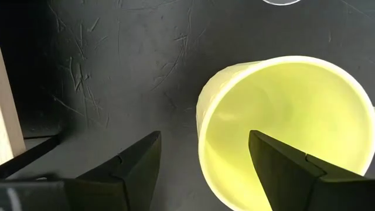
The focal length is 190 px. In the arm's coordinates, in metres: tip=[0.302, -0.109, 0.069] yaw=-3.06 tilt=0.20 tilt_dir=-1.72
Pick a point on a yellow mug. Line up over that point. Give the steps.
Yellow mug: pixel (281, 117)
Spot straight below the gripper: (206, 140)
Gap right in the image: about 0.076 m
Gap up in the image: about 0.001 m
Image right, in the arm's axes = (cos(yaw), sin(yaw)) = (cos(-3.06), sin(-3.06)) = (-0.997, -0.082)
Image up, in the arm's axes = (-sin(yaw), cos(yaw)) = (0.082, -0.997)
Move = gap right * image right + gap up * image up = 0.076 * (-0.997, -0.082) + 0.001 * (0.082, -0.997) = (-0.076, -0.007) m
Target = tip + move = (0.302, -0.109) + (-0.076, -0.007) = (0.226, -0.116) m
Length of the move = sqrt((-0.076)^2 + (-0.007)^2) = 0.076 m
Lined up to begin with (within 0.02 m)? 0.076 >= 0.02, so no
